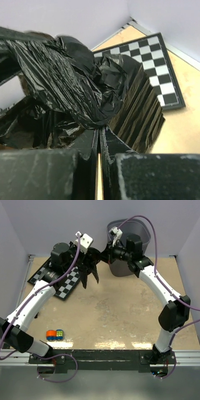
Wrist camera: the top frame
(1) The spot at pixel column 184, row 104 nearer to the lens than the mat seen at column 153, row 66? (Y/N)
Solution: Y
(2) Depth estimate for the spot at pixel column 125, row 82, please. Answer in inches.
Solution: about 6 in
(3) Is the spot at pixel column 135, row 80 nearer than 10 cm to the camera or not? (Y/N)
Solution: N
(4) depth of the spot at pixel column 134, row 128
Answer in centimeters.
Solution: about 16 cm
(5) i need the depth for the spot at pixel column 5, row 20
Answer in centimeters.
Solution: about 54 cm
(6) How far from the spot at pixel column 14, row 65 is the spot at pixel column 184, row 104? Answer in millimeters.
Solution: about 429 mm
